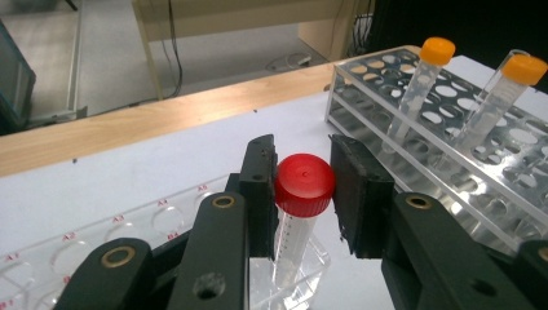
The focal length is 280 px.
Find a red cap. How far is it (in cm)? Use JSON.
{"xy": [305, 177], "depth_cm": 9.0}
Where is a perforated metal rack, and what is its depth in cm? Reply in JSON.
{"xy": [487, 184], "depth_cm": 18.5}
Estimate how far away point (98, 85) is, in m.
1.665
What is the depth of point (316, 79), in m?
0.452
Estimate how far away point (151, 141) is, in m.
0.302
